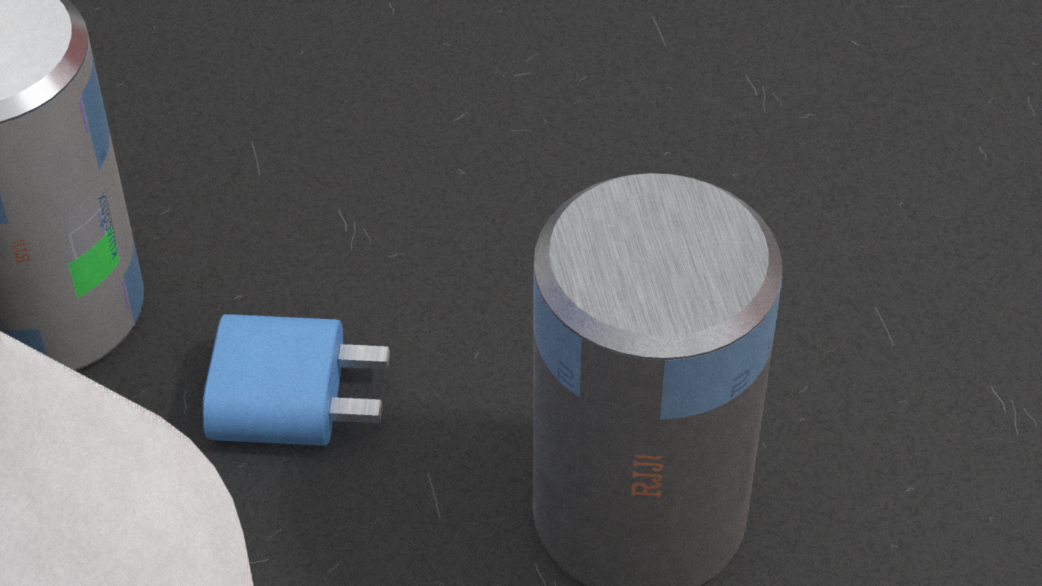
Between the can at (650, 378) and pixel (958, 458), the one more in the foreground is the can at (650, 378).
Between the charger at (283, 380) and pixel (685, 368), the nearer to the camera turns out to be pixel (685, 368).
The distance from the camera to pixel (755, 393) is 0.539 m.
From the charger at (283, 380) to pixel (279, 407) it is 0.010 m.
